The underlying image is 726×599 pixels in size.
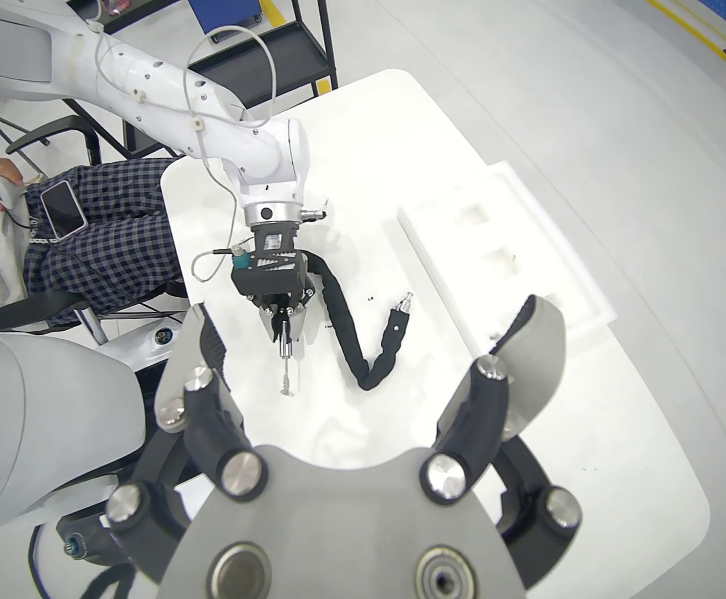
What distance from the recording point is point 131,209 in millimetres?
662

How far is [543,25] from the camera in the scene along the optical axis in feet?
5.18

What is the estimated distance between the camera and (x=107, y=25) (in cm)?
57.2

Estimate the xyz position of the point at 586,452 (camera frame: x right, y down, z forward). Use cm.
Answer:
(33.1, 23.4, 35.7)

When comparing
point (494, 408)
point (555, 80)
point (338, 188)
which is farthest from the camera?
point (555, 80)

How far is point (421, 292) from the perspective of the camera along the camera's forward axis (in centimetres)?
44.8

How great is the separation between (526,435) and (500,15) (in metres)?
2.52

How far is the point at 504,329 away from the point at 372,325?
0.651 ft

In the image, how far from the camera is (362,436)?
393mm

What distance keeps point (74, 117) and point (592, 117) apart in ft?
7.06

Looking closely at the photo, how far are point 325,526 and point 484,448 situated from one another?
41 mm

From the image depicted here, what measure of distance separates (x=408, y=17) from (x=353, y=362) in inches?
94.21

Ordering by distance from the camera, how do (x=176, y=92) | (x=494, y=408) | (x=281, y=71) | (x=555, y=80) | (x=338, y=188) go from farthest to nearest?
1. (x=555, y=80)
2. (x=281, y=71)
3. (x=338, y=188)
4. (x=176, y=92)
5. (x=494, y=408)

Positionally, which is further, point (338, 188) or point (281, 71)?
point (281, 71)

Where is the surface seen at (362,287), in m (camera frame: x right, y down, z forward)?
(0.011, -0.002, 0.459)

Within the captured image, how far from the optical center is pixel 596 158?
122.2cm

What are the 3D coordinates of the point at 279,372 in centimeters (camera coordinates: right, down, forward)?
(-12.1, 13.5, 43.1)

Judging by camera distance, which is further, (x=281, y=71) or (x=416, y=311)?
(x=281, y=71)

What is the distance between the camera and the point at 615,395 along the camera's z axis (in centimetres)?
37.4

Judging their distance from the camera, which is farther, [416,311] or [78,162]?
[78,162]

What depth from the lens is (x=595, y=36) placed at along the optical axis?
1503 millimetres

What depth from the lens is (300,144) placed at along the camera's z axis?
1.043 ft

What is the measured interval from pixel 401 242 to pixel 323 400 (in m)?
0.29
